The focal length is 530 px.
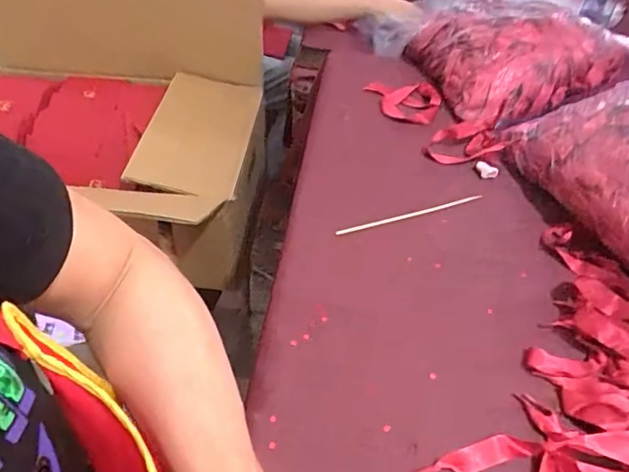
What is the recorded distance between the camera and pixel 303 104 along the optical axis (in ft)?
3.338

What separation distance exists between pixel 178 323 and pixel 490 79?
633 mm

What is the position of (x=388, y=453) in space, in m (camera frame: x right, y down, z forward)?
(0.060, 0.179, 0.438)

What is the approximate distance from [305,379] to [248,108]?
0.809m

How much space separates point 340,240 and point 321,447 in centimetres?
24.0

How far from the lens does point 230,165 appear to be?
4.219 feet

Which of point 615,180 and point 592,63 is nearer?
point 615,180

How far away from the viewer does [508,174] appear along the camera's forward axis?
0.683m

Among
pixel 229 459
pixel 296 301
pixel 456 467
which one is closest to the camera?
pixel 229 459

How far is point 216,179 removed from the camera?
1.327 m

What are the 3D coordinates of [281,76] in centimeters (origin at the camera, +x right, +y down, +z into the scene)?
(-9.2, -44.3, 147.8)

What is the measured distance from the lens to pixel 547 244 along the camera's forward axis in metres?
0.617

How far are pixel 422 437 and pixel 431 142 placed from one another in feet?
1.360

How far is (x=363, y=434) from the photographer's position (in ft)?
1.474

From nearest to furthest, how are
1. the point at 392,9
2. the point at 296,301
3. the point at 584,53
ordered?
the point at 296,301 < the point at 584,53 < the point at 392,9

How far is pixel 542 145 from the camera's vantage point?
0.657m

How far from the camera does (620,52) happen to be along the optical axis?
804mm

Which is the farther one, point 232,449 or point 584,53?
point 584,53

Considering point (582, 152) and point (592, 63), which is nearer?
point (582, 152)

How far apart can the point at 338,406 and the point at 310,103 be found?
674 mm

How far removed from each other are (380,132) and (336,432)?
1.497ft

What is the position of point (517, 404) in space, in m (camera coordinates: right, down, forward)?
(0.179, 0.149, 0.472)

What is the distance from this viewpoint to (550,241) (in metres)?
0.616
